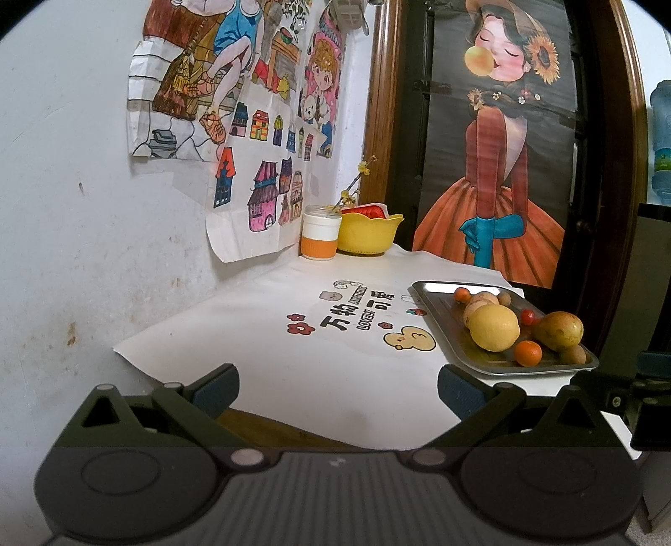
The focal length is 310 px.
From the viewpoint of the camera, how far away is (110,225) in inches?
8.39

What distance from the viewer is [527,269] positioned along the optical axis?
1019 millimetres

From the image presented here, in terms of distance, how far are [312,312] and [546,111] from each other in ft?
3.770

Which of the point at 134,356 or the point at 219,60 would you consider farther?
the point at 219,60

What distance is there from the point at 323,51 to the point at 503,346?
68.2 centimetres

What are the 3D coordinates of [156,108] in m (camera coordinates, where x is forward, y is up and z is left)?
(0.221, 0.175, 0.173)

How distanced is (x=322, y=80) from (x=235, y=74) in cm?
35.7

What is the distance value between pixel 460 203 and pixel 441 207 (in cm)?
7.1

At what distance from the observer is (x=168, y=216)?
28.6 cm

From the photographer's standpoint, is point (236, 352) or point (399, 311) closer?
point (236, 352)

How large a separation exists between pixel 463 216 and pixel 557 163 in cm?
45.1

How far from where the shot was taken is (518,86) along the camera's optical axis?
81.3 cm

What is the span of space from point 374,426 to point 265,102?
17.21 inches

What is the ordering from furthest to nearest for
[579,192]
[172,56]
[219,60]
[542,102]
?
1. [579,192]
2. [542,102]
3. [219,60]
4. [172,56]

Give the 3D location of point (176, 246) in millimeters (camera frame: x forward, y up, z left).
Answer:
(309, 50, 178)

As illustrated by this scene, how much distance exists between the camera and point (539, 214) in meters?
0.946

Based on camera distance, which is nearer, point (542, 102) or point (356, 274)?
point (356, 274)

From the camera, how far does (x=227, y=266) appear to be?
0.414m

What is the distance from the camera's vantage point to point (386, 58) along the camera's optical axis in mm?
711

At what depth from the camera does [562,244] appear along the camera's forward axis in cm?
95.5

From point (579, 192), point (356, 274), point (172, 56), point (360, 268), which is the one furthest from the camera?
point (579, 192)

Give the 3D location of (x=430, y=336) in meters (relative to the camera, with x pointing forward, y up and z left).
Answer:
(0.355, -0.052, -0.110)

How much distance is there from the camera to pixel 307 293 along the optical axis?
0.454 m
